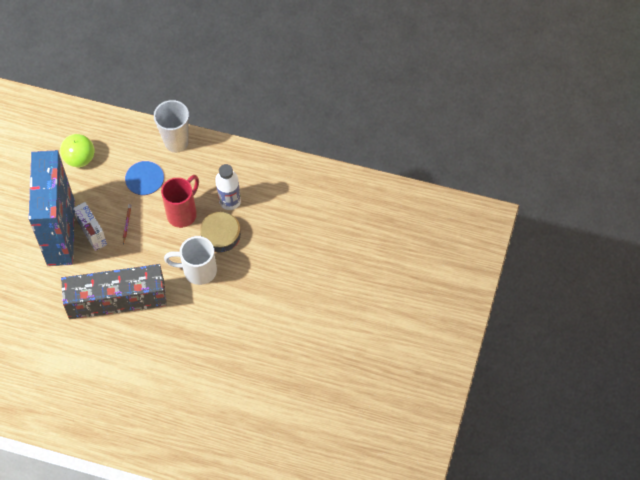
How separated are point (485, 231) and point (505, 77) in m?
1.016

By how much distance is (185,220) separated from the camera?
10.880 feet

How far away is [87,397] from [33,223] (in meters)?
0.372

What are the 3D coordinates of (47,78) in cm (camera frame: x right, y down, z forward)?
(-75.1, -44.5, 426.1)

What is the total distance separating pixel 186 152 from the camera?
3.428 metres

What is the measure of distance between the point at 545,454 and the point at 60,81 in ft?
5.463

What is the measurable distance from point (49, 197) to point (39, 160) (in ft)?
0.301

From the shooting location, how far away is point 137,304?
3.227 metres

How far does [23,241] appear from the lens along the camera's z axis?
3.333 metres

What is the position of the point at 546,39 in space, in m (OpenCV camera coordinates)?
(0.628, -0.556, 4.286)

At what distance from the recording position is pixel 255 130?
4.169m

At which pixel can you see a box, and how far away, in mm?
(90,226), 3272 mm

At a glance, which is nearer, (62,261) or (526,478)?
(62,261)

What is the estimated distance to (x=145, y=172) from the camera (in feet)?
11.162

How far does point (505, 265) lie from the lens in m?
3.965

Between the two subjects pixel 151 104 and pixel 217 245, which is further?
pixel 151 104

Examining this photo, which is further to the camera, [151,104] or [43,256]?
[151,104]

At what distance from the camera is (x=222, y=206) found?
335.7 centimetres
